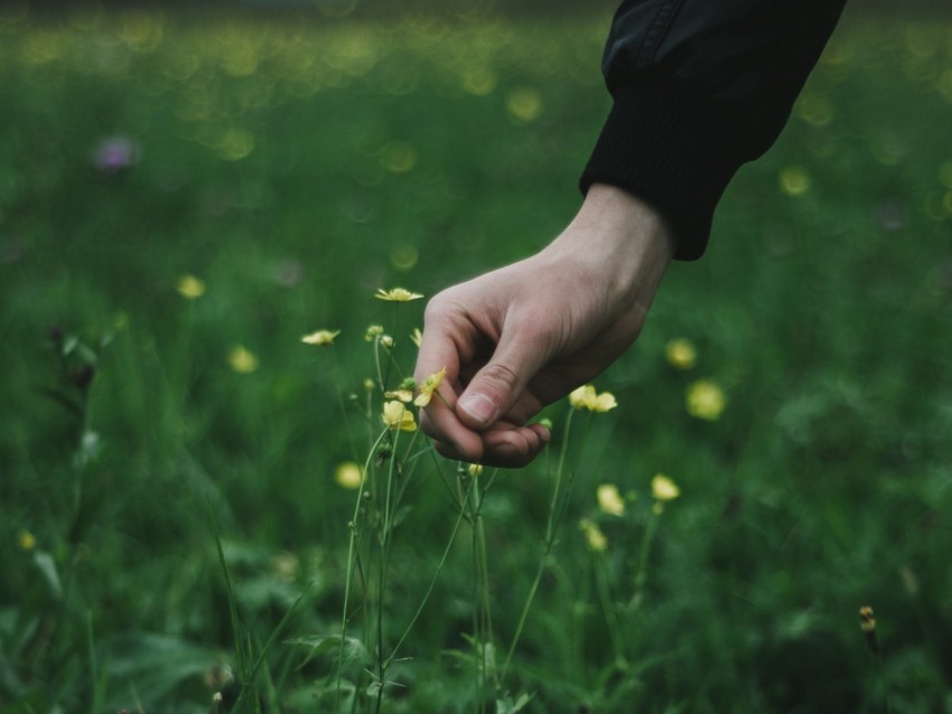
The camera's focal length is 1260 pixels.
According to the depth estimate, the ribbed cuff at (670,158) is 680 mm from the camera.
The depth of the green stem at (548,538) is 635 mm.
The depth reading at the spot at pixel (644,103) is 706 mm.
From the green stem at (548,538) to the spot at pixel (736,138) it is 248 mm.
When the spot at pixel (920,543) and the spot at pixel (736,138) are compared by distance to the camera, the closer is the spot at pixel (736,138).
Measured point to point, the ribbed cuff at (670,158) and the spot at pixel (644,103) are 45 mm apart.
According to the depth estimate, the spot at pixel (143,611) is 848 mm from the camera.
